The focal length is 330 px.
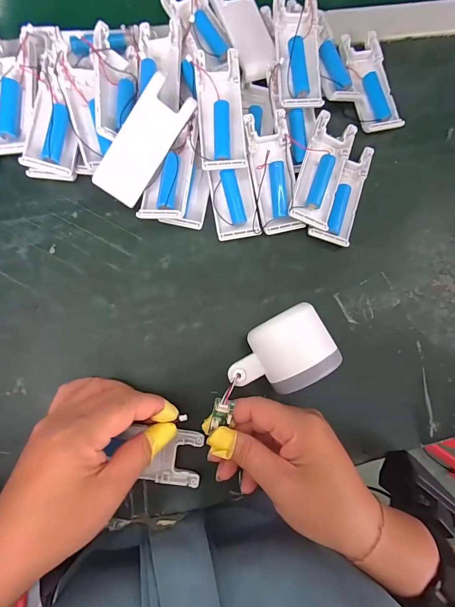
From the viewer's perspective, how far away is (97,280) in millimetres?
287

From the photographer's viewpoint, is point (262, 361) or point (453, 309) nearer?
point (262, 361)

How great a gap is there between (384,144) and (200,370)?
0.294m

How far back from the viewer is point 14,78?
294mm

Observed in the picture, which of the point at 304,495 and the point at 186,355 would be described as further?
the point at 186,355

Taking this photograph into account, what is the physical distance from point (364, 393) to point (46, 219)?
0.323m

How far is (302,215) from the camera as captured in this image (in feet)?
0.960

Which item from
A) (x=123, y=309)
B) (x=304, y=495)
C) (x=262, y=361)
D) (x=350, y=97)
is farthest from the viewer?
(x=350, y=97)

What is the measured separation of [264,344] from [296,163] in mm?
176

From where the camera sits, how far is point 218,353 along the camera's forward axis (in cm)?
28.8

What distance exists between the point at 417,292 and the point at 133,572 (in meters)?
0.329

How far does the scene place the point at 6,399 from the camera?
263mm

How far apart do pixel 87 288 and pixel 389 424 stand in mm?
291

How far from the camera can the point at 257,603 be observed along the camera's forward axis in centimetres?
20.8

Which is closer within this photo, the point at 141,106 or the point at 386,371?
the point at 141,106

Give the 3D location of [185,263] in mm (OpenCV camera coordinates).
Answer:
(-39, -37, 296)

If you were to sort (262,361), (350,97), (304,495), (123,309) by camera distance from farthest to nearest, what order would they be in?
(350,97) → (123,309) → (262,361) → (304,495)

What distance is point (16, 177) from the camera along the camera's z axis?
29.1cm

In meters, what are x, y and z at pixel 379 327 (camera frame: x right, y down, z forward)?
(0.141, 0.022, 0.301)

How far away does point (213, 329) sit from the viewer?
11.42 inches

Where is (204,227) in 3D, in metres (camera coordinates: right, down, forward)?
(-0.021, -0.070, 0.299)

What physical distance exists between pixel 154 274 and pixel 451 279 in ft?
0.931

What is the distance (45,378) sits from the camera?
270 millimetres
